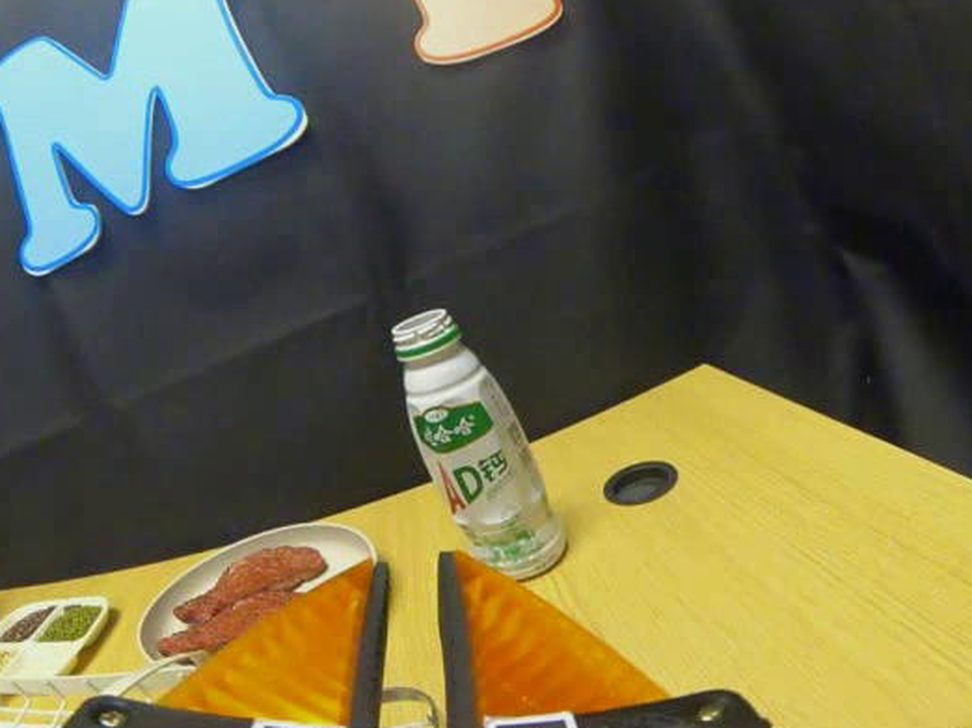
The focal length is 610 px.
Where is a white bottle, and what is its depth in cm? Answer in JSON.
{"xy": [485, 451], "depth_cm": 32.1}
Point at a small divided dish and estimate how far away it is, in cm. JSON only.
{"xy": [38, 632], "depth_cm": 42.1}
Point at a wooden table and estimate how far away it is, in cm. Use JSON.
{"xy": [879, 630], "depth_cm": 17.7}
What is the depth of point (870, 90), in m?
0.428
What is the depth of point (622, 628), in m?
0.267
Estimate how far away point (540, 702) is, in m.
0.077
